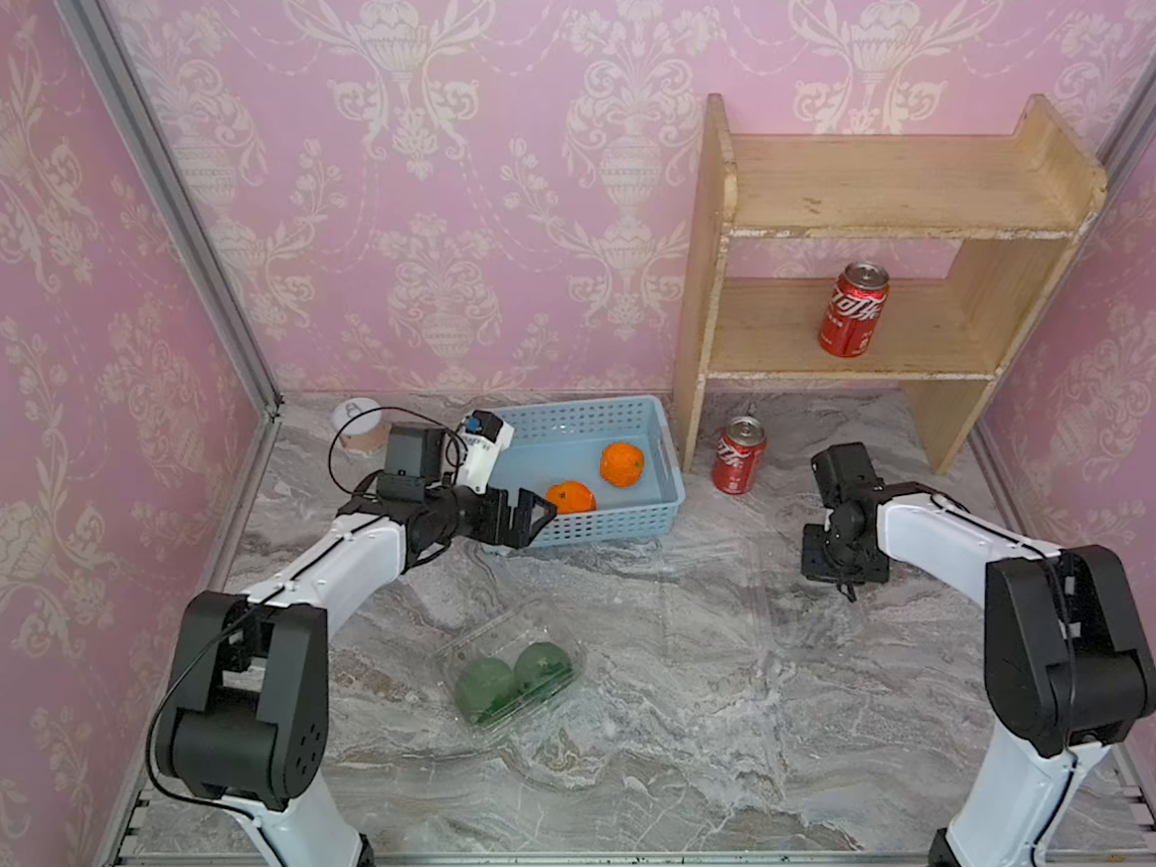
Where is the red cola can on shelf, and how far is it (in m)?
(848, 330), 0.950 m
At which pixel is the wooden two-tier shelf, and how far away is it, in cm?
(951, 341), 99.8 cm
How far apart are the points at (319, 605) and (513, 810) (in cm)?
42.9
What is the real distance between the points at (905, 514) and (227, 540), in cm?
94.0
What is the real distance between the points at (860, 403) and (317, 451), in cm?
88.6
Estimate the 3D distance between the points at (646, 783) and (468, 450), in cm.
43.1
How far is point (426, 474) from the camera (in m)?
0.766
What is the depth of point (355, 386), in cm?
125.4
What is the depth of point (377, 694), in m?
0.910
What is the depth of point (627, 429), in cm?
114.7
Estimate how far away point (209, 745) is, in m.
0.480
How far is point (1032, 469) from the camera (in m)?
1.131
